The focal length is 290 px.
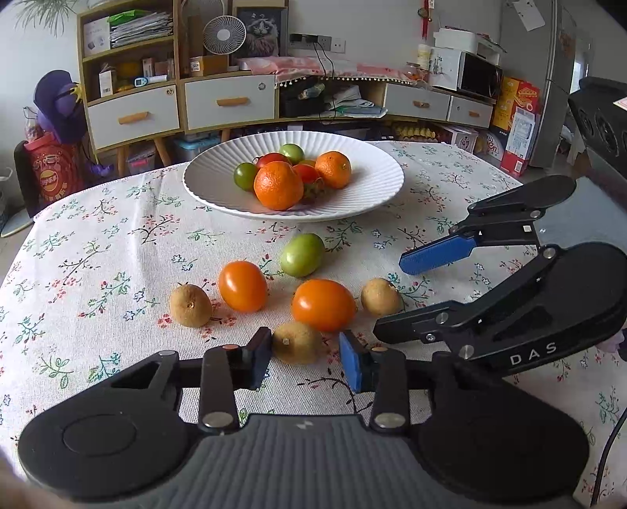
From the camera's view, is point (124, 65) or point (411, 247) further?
point (124, 65)

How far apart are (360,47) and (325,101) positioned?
19.78 inches

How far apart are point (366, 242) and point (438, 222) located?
0.09 m

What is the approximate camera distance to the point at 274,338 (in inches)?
5.83

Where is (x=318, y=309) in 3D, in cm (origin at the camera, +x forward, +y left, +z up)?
(16.0, -0.8, -2.3)

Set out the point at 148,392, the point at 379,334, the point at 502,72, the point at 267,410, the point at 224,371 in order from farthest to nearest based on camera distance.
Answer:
1. the point at 502,72
2. the point at 379,334
3. the point at 267,410
4. the point at 224,371
5. the point at 148,392

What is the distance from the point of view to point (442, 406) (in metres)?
0.06

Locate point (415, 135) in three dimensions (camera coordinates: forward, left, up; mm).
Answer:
(1406, -607, 730)

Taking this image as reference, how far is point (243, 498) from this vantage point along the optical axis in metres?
0.04

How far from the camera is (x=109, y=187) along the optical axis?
12.32 inches

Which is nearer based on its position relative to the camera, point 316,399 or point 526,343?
point 526,343

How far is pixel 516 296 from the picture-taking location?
9.8 cm

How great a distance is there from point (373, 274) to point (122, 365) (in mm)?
180

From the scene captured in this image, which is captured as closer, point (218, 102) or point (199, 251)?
point (199, 251)

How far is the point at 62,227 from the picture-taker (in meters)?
0.25

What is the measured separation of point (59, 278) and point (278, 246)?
7.97 inches

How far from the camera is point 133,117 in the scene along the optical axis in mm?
828

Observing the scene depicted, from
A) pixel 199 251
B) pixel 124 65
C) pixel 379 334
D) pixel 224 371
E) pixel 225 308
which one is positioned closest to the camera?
pixel 224 371

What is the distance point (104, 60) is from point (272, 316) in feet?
4.02

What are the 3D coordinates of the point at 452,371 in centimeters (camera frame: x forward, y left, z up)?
(8.2, -4.8, -3.4)

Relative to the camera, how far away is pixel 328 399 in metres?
0.14

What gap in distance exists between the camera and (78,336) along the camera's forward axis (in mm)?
152

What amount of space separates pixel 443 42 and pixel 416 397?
1.88 meters
